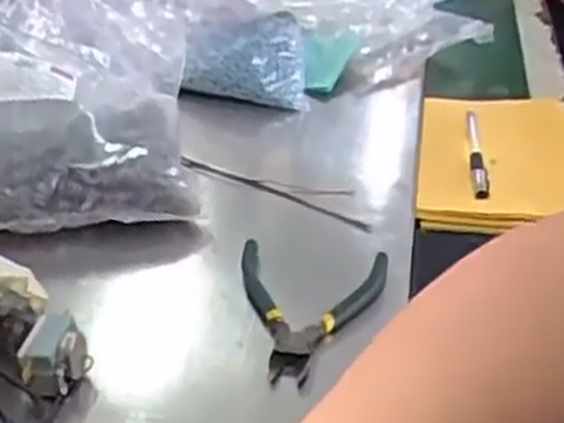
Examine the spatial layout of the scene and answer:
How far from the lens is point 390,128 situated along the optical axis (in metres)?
0.836

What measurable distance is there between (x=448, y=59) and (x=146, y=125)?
39.7 centimetres

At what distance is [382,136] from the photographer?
83.4 cm

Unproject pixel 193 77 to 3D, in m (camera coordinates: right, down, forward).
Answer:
(-0.075, -0.114, 0.773)

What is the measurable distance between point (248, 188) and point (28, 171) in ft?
0.526

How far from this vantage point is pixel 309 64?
0.822 metres

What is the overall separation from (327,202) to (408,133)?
25.4 centimetres

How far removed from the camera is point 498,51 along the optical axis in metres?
0.951

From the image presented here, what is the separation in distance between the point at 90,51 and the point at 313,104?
0.675 feet

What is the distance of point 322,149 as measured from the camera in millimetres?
797

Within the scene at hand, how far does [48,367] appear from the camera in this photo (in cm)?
45.0

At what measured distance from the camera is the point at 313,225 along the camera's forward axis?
0.654 meters

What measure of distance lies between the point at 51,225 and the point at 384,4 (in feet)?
1.726

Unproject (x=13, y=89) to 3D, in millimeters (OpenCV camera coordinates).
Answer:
(-181, -82, 619)

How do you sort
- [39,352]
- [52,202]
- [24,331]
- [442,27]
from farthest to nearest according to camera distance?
[442,27] → [52,202] → [24,331] → [39,352]

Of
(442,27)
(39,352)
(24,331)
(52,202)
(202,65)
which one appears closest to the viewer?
(39,352)

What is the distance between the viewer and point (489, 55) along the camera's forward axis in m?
0.941

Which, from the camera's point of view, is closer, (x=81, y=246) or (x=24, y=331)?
(x=24, y=331)

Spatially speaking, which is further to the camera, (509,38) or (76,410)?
(509,38)

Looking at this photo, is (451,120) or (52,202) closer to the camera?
(52,202)

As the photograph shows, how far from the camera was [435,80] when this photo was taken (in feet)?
2.871

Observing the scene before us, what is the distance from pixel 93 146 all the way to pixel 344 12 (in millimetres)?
412

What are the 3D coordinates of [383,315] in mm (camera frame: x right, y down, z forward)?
(60, 62, 527)
